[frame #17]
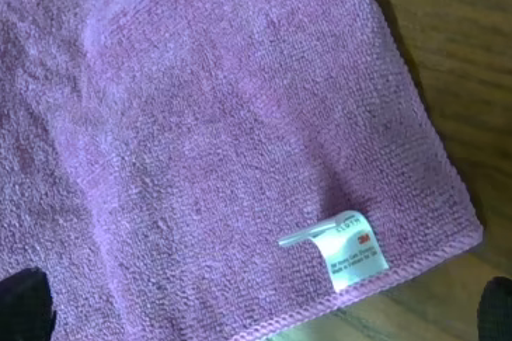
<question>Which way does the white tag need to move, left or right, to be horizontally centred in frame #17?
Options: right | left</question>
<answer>left</answer>
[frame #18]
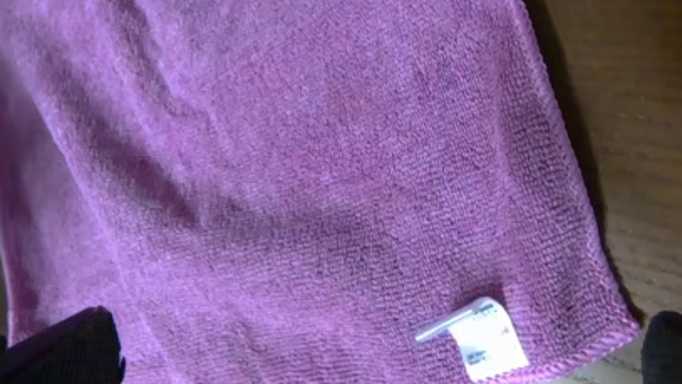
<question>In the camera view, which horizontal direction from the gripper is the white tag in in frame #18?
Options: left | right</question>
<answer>right</answer>
